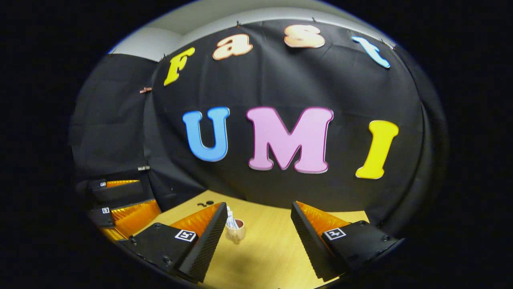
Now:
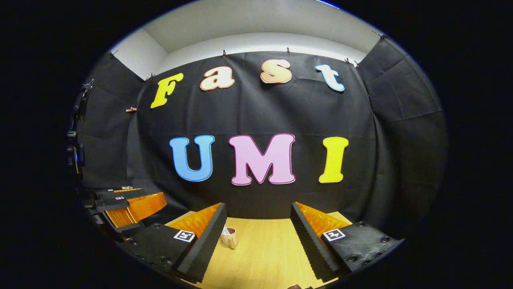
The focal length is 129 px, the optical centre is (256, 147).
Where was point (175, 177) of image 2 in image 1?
[191, 155]
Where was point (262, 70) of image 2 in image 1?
[285, 35]
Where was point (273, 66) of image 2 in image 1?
[299, 31]
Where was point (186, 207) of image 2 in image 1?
[203, 187]
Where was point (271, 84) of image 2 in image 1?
[299, 48]
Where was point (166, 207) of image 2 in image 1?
[183, 187]
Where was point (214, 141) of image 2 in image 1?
[230, 115]
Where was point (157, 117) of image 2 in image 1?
[170, 93]
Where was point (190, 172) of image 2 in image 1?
[204, 151]
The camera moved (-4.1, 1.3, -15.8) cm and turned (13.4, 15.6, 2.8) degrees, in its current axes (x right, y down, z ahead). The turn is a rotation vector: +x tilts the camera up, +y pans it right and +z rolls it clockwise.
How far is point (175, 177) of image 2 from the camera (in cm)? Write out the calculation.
In image 1: (191, 155)
Lens distortion: too large to triangulate
Depth ≈ 70.0 cm
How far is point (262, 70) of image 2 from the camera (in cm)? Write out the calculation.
In image 1: (285, 35)
Lens distortion: too large to triangulate
Depth ≈ 73.6 cm
